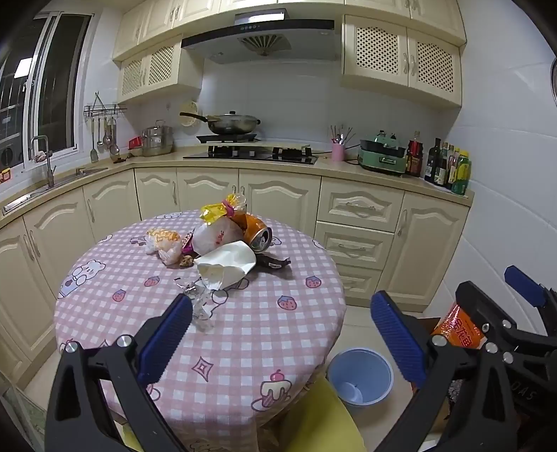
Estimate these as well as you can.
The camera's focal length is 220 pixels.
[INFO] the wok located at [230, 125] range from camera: 1204 mm.
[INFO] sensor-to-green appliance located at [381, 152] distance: 956 mm.
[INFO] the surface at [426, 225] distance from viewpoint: 913 mm.
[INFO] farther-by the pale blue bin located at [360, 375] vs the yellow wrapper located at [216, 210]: 350 mm.
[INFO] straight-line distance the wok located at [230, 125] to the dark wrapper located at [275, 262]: 1120 mm.
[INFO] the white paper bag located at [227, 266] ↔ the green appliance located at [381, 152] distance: 970 mm.
